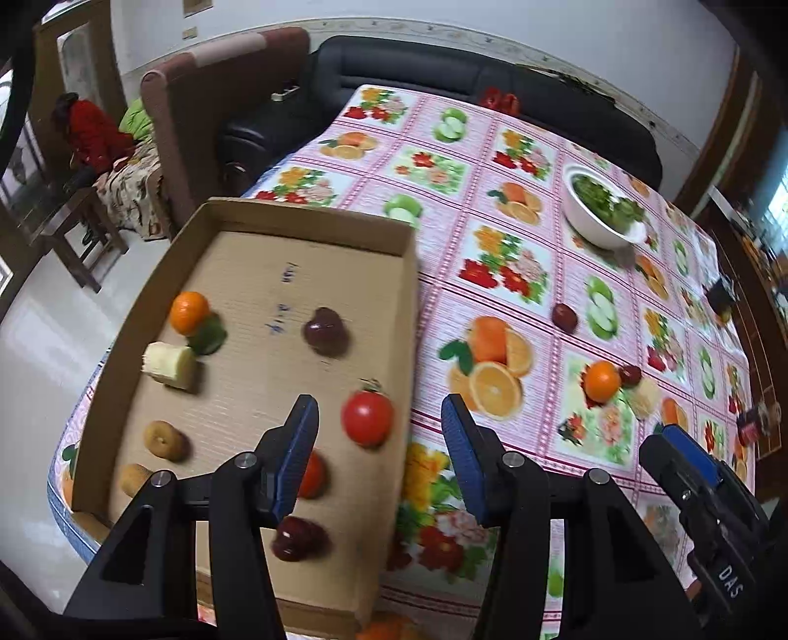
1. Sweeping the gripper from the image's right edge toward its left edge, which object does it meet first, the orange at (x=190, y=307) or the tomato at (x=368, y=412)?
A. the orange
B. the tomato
B. the tomato
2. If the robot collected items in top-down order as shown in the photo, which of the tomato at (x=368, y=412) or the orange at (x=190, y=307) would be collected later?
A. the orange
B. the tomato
B. the tomato
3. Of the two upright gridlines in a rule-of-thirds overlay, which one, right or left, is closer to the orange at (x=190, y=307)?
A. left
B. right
A. left
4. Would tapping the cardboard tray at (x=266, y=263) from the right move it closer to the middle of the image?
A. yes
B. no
B. no
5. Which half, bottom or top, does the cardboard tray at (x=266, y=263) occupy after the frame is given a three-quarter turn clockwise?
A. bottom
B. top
A. bottom
